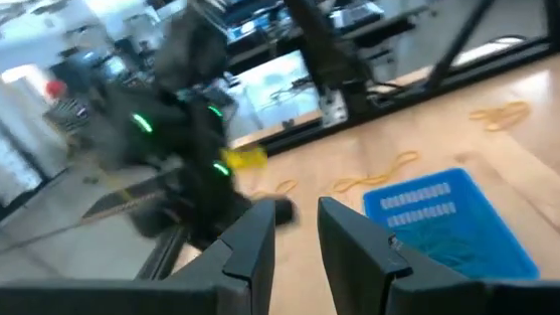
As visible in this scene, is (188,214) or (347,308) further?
(188,214)

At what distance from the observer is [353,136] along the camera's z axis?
64.6 centimetres

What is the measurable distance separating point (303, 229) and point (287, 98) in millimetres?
3187

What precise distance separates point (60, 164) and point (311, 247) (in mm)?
5335

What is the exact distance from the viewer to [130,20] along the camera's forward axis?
4485 millimetres

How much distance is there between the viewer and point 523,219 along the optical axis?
340 mm

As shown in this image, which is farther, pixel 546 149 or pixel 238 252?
pixel 546 149

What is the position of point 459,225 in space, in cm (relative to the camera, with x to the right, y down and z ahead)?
(19.5, 7.4, 35.7)

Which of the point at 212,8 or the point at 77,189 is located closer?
the point at 212,8

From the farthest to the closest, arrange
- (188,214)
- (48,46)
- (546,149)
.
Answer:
(48,46) > (546,149) > (188,214)

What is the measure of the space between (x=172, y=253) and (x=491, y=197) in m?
0.470

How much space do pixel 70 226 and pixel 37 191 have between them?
1.690 metres

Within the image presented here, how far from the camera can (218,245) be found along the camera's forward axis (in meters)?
0.070

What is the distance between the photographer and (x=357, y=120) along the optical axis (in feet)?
2.211

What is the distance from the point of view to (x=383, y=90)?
0.691 metres

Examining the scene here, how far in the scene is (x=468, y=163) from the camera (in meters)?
0.447

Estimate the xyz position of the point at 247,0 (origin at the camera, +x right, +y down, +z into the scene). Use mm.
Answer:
(-134, -648, 1340)

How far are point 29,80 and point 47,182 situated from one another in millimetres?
1445

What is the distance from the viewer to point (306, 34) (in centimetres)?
57.6

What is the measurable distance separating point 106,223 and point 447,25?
3.759 m

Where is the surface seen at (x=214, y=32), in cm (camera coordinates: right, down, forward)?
(-6.7, -12.6, 32.8)

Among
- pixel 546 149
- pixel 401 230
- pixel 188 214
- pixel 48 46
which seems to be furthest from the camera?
pixel 48 46

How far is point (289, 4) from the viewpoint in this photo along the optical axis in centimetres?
53.6
